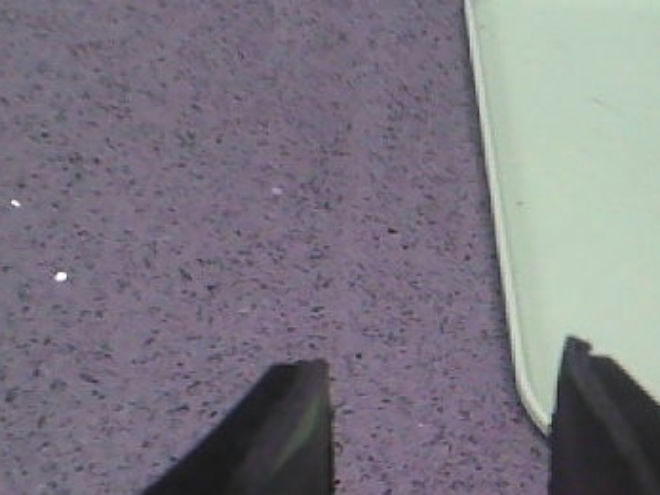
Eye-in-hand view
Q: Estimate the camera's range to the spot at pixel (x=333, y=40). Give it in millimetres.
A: 430 mm
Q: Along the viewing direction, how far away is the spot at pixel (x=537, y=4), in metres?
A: 0.456 m
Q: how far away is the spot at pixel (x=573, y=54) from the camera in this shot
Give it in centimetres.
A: 43.5 cm
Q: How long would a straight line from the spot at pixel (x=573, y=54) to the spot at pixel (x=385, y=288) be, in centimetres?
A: 16.9 cm
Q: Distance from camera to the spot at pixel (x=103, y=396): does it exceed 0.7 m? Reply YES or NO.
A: NO
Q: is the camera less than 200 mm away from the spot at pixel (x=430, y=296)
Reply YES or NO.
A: NO
